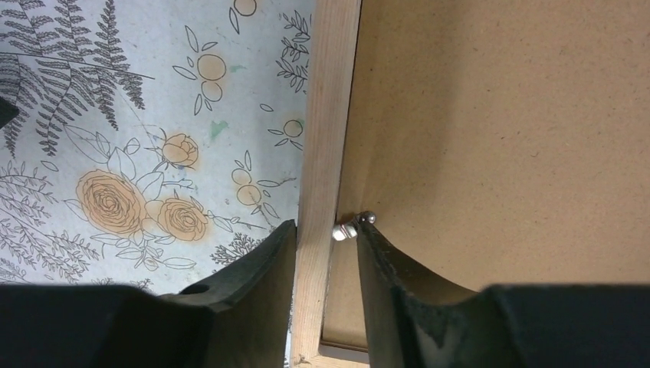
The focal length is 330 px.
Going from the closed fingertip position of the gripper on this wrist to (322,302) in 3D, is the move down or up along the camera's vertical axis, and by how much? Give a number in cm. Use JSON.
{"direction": "down", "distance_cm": 3.7}

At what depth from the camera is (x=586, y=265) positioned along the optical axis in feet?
0.485

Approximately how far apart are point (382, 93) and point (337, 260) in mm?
82

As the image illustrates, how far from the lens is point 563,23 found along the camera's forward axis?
113 millimetres

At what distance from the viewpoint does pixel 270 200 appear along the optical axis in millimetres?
164

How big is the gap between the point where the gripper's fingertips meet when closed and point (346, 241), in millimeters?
15

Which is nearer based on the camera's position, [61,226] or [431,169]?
[431,169]

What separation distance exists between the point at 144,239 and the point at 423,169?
6.14 inches

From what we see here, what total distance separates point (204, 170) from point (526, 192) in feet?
0.479

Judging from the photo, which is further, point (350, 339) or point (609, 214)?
point (350, 339)

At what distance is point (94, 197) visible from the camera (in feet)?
0.585

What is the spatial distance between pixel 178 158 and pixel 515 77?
0.493 ft

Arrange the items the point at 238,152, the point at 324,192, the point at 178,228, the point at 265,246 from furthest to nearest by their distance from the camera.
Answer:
the point at 178,228 > the point at 238,152 > the point at 324,192 > the point at 265,246

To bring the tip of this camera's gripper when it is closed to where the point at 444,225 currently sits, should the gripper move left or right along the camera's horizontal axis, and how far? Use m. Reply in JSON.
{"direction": "right", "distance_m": 0.052}

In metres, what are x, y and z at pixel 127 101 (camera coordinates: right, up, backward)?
(-0.093, 0.040, -0.152)

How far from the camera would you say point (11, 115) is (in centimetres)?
15.1

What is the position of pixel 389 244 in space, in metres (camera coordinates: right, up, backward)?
(0.020, -0.019, -0.111)

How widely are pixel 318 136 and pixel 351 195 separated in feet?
0.107

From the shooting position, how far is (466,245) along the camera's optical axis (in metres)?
0.150

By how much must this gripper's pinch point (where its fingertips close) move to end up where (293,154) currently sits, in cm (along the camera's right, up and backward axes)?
(-1.5, 3.4, -0.3)

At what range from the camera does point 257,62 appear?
0.137m

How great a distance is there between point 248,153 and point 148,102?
0.051 metres

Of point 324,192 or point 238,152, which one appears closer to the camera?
point 324,192

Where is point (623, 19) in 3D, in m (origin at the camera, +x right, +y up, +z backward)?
(0.101, 0.057, -0.112)

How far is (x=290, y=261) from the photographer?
0.124m

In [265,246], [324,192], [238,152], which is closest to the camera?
[265,246]

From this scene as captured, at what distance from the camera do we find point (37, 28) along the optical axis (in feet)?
0.470
